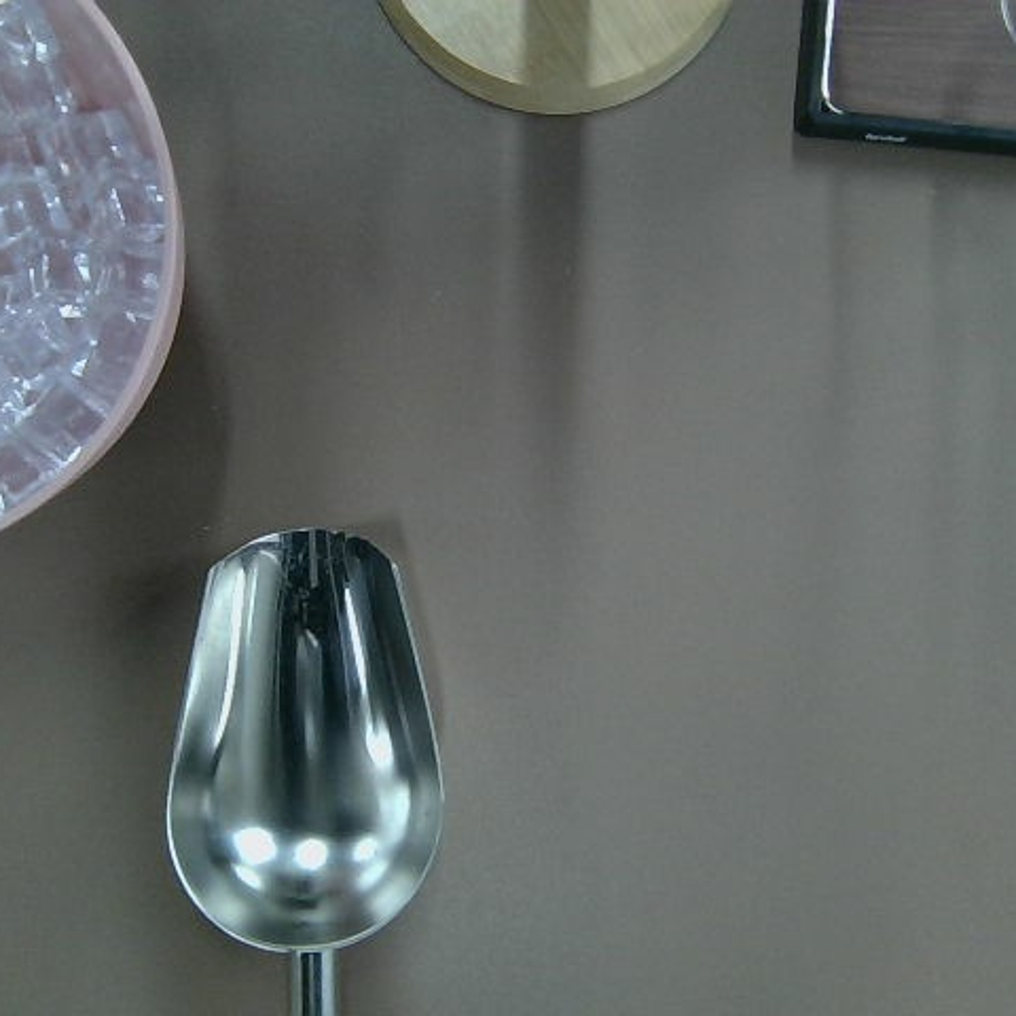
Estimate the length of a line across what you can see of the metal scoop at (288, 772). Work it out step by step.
Real span ≈ 9.5 cm
Edge pixels: (172, 772), (439, 772)
Span in the image = 439 − 172 = 267 px
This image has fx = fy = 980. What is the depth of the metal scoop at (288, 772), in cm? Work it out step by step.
Distance from the camera = focal length × real span ÷ span in the image = 980 × 9.5 ÷ 267 = 34.9 cm
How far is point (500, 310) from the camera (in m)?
0.38
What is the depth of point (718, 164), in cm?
38.2
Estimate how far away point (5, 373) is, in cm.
31.4
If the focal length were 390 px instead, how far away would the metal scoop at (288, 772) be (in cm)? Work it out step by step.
Distance from the camera = focal length × real span ÷ span in the image = 390 × 9.5 ÷ 267 = 13.9 cm
